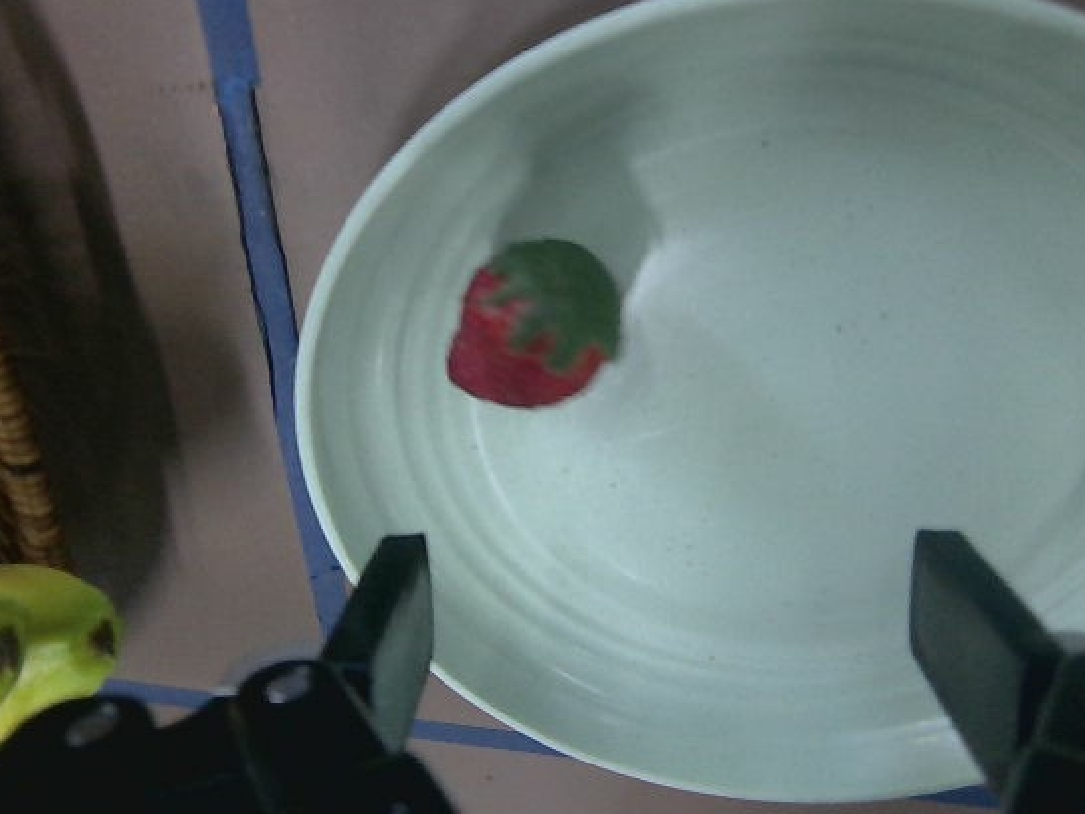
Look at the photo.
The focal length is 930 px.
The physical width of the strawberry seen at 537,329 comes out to 3.2 cm.
